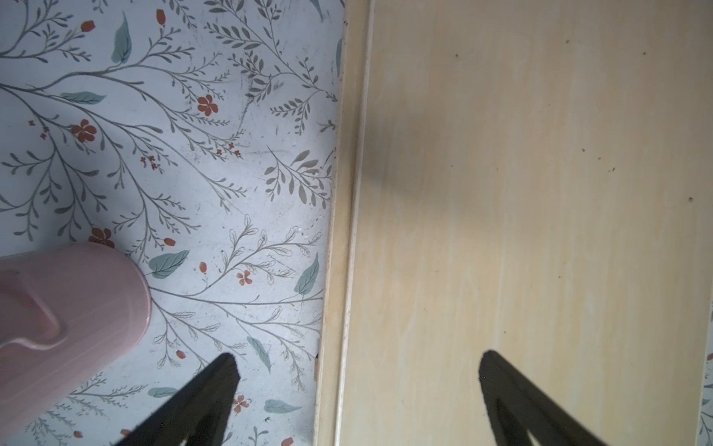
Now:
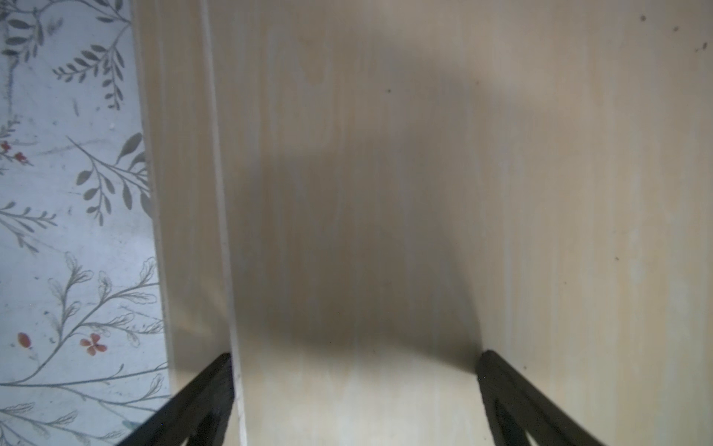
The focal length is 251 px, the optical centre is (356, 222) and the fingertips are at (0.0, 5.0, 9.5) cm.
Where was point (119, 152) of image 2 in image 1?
[293, 159]
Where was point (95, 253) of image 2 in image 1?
[262, 218]
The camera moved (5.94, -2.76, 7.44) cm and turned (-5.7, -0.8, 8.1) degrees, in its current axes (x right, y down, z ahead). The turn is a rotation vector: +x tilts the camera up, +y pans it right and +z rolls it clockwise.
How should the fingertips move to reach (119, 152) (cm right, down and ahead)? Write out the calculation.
In image 1: (293, 159)
Lens distortion: small
Without the rotation = (293, 159) rotated by (5.7, 0.8, -8.1) degrees = (285, 142)
Disparity in x = 285 - 119 = 166 px
Pixels from centre = 285 - 356 = -71 px
Depth = (focal length · move right - pixels from centre · move ahead) / disparity = (251 · 5.94 - (-71) · 7.44) / 166 = (1490.94 - (-528.24)) / 166 = 2019.18 / 166 = 12.2 cm
Right of the camera ≈ -11.6 cm
Down from the camera ≈ -3.2 cm
Offset = (right, down, depth) - fingertips = (-11.6, -3.2, 12.2) - (0.0, 5.0, 9.5) = (-11.6, -8.2, 2.7) cm
Between the fingers? no
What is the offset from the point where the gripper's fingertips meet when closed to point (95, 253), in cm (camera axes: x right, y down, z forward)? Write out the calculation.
In image 1: (262, 218)
Lens distortion: small
Without the rotation = (262, 218) rotated by (5.7, 0.8, -8.1) degrees = (264, 206)
Disparity in x = 264 - 95 = 169 px
Pixels from centre = 264 - 356 = -92 px
Depth = (focal length · move right - pixels from centre · move ahead) / disparity = (251 · 5.94 - (-92) · 7.44) / 169 = (1490.94 - (-684.48)) / 169 = 2175.42 / 169 = 12.9 cm
Right of the camera = (x - centre x) · depth / focal length = (95 - 356) · 12.9 / 251 = -13.4 cm
Down from the camera = (y - centre y) · depth / focal length = (253 - 222) · 12.9 / 251 = 1.6 cm
Offset = (right, down, depth) - fingertips = (-13.4, 1.6, 12.9) - (0.0, 5.0, 9.5) = (-13.4, -3.4, 3.4) cm
Between the fingers? no
